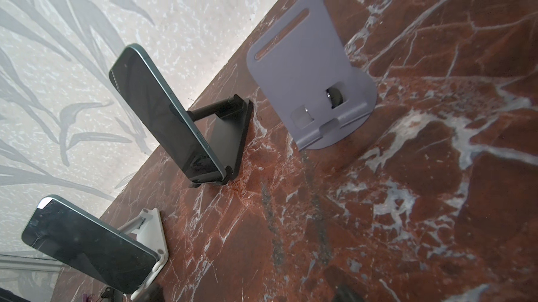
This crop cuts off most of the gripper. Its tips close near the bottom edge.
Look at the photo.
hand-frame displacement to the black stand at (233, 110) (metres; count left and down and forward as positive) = (0.02, -0.04, 0.24)
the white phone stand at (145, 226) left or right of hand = left
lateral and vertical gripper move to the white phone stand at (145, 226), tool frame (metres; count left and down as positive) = (0.17, 0.14)
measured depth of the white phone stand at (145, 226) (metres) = 0.35
